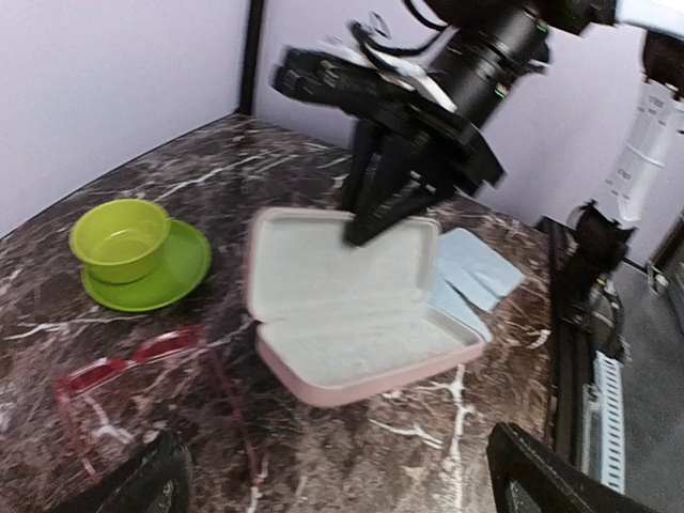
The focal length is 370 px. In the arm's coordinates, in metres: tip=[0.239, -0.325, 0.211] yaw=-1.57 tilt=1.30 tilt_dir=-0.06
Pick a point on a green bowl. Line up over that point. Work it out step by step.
Green bowl: pixel (118, 239)
Spot straight below the gripper: below the image
Offset right in the image ≈ -0.232 m
Offset up in the image ≈ 0.275 m
Image right, in the arm's axes = (cos(yaw), sin(yaw)) = (cos(-1.57), sin(-1.57)) = (0.001, -1.000)
Image up, in the arm's axes = (-sin(yaw), cos(yaw)) = (1.000, 0.001)
Move = offset right × image right + offset up × image up = -0.232 × (0.001, -1.000) + 0.275 × (1.000, 0.001) = (0.275, 0.232) m
Target = tip + move = (0.239, -0.325) + (0.275, 0.232) = (0.514, -0.093) m
Length of the move = √(0.275² + 0.232²) = 0.360 m
Already lined up (within 0.02 m)? 0.360 ≥ 0.02, so no
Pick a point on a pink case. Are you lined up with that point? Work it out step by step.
Pink case: pixel (350, 331)
Spot straight below the gripper: below the image
Offset right in the image ≈ 0.024 m
Offset up in the image ≈ 0.118 m
Image right, in the arm's axes = (cos(yaw), sin(yaw)) = (cos(-1.57), sin(-1.57)) = (0.001, -1.000)
Image up, in the arm's axes = (-sin(yaw), cos(yaw)) = (1.000, 0.001)
Move = offset right × image right + offset up × image up = 0.024 × (0.001, -1.000) + 0.118 × (1.000, 0.001) = (0.118, -0.024) m
Target = tip + move = (0.239, -0.325) + (0.118, -0.024) = (0.357, -0.349) m
Length of the move = √(0.118² + (-0.024)²) = 0.120 m
Lined up (within 0.02 m)? 0.120 ≥ 0.02, so no
